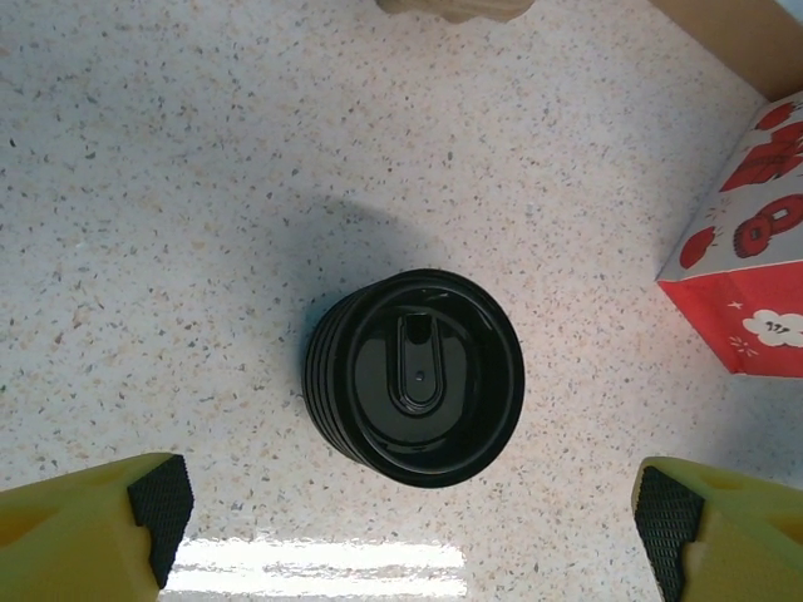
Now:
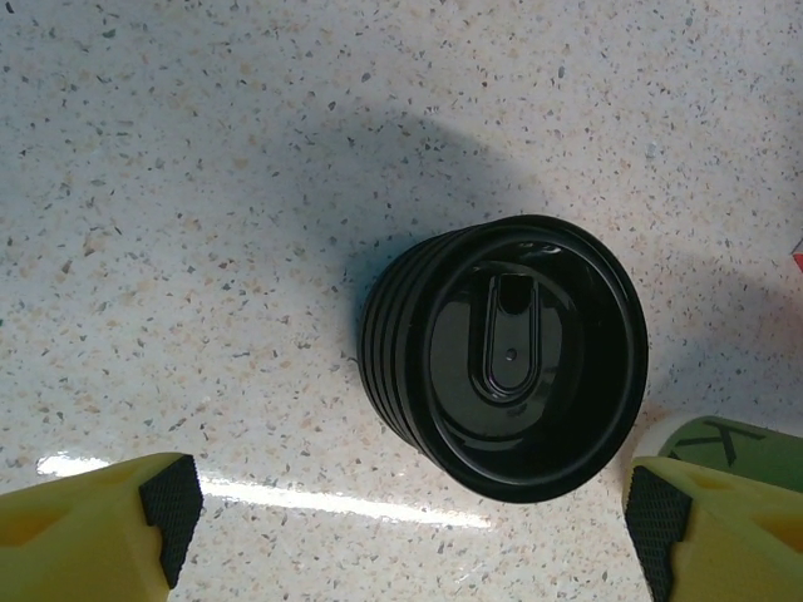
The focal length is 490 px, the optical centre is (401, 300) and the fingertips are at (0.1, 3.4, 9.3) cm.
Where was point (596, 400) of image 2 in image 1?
[491, 406]
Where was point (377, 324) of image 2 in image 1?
[314, 361]
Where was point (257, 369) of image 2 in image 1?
[221, 410]
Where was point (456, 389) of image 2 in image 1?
[379, 406]
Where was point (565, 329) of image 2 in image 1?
[467, 354]
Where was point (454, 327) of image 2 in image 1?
[374, 358]
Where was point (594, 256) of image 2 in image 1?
[475, 296]
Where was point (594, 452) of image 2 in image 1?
[490, 443]
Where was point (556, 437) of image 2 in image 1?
[463, 437]
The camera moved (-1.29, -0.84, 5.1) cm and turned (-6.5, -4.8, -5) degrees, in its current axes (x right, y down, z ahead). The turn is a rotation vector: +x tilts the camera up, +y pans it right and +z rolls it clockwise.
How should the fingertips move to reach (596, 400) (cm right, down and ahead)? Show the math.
Same point in image 1: (491, 406)
Lens distortion: small
Corrected for the turn = (491, 406) rotated by (6.5, 4.8, 5) degrees = (525, 360)
Shift in x = 525 - 596 = -71 px
Pixels from centre = 525 - 401 = 124 px
Depth = (focal length * move right - pixels from centre * move ahead) / shift = (490 * (-1.29) - 124 * 5.1) / (-71) = (-632.1 - 632.4) / (-71) = -1264.5 / (-71) = 17.8 cm
Right of the camera = (x - centre x) * depth / focal length = (596 - 401) * 17.8 / 490 = 7.1 cm
Down from the camera = (y - centre y) * depth / focal length = (400 - 300) * 17.8 / 490 = 3.6 cm
Offset = (right, down, depth) - fingertips = (7.1, 3.6, 17.8) - (0.1, 3.4, 9.3) = (7.0, 0.2, 8.5) cm
If I closed now, would that point be between the fingertips? no
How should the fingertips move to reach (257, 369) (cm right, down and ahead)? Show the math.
Same point in image 1: (221, 410)
Lens distortion: small
Corrected for the turn = (221, 410) rotated by (6.5, 4.8, 5) degrees = (263, 337)
Shift in y = 337 - 369 = -32 px
Pixels from centre = 337 - 300 = 37 px
Depth = (focal length * move down - pixels from centre * move ahead) / shift = (490 * (-0.84) - 37 * 5.1) / (-32) = (-411.6 - 188.7) / (-32) = -600.3 / (-32) = 18.8 cm
Right of the camera = (x - centre x) * depth / focal length = (257 - 401) * 18.8 / 490 = -5.5 cm
Down from the camera = (y - centre y) * depth / focal length = (369 - 300) * 18.8 / 490 = 2.6 cm
Offset = (right, down, depth) - fingertips = (-5.5, 2.6, 18.8) - (0.1, 3.4, 9.3) = (-5.6, -0.8, 9.5) cm
If I closed now, would that point be between the fingertips? no
